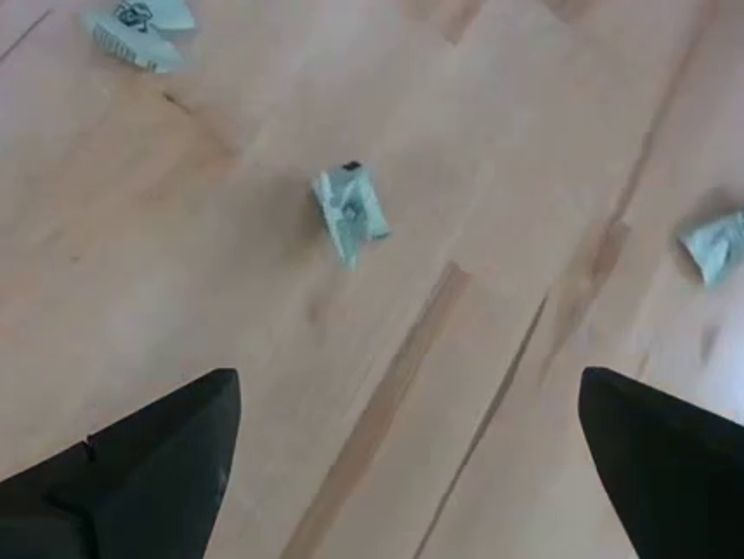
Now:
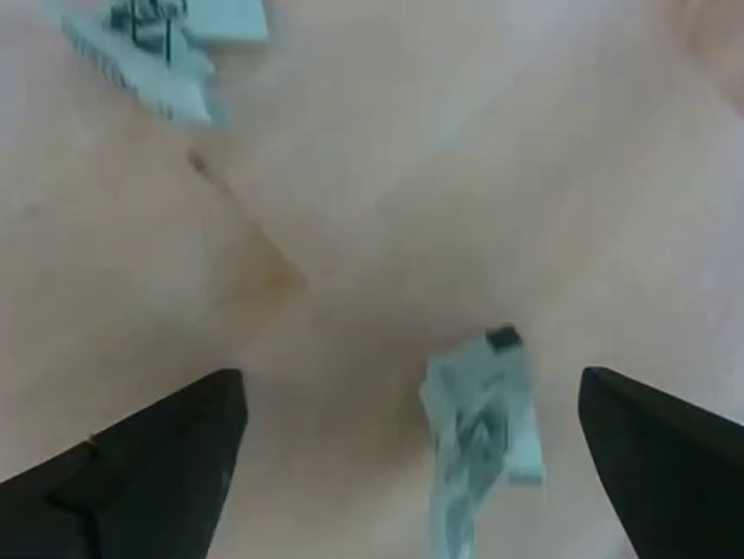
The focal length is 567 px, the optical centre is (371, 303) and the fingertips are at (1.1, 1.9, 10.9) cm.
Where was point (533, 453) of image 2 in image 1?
[380, 219]
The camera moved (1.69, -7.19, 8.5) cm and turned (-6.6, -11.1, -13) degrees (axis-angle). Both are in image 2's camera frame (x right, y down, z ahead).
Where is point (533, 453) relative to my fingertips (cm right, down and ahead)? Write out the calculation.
Same point in image 1: (380, 219)
Lens distortion: small
Corrected for the turn = (380, 219) rotated by (6.6, 11.1, 13) degrees = (520, 165)
Disparity in y = 165 − 453 = -288 px
Pixels from centre = 165 − 303 = -138 px
Depth = (focal length × move down − pixels from centre × move ahead) ÷ disparity = (567 × (-7.19) − (-138) × 8.5) ÷ (-288) = (-4076.73 − (-1173)) ÷ (-288) = -2903.73 ÷ (-288) = 10.1 cm
Right of the camera = (x − centre x) × depth ÷ focal length = (533 − 371) × 10.1 ÷ 567 = 2.9 cm
Down from the camera = (y − centre y) × depth ÷ focal length = (453 − 303) × 10.1 ÷ 567 = 2.7 cm
From the fingertips = (right, down, depth) − fingertips = (2.9, 2.7, 10.1) − (1.1, 1.9, 10.9) = (1.8, 0.8, -0.8) cm
Between the fingers? yes
